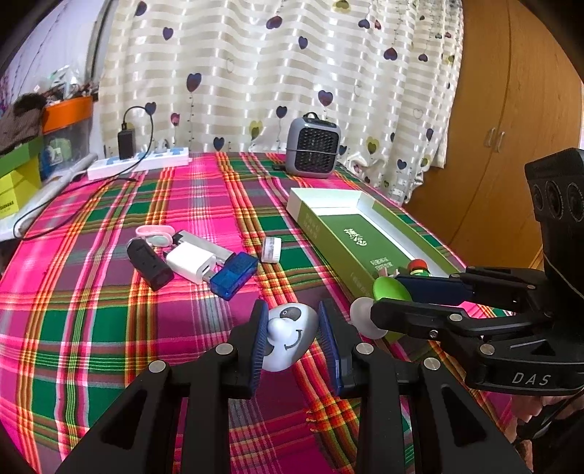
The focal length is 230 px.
The distance from the camera to the surface at 431,100 is 67.6 centimetres.
Measured from the camera, the surface at 166,326 is 15.6 centimetres away.
Checking the surface at 440,218 against the surface at 381,391, the farther from the camera turns out to be the surface at 440,218.
Between the surface at 431,100 and the surface at 440,218, the distance is 56.5 centimetres.
The z-distance from the camera to the surface at 198,333 is 16.0 centimetres.
In this image, the depth of the surface at 394,344 is roughly 18.2 centimetres.
From the lens, the surface at 424,258 is about 28.4 centimetres away.
From the surface at 394,344 to the surface at 381,391 it is 15.3 centimetres.
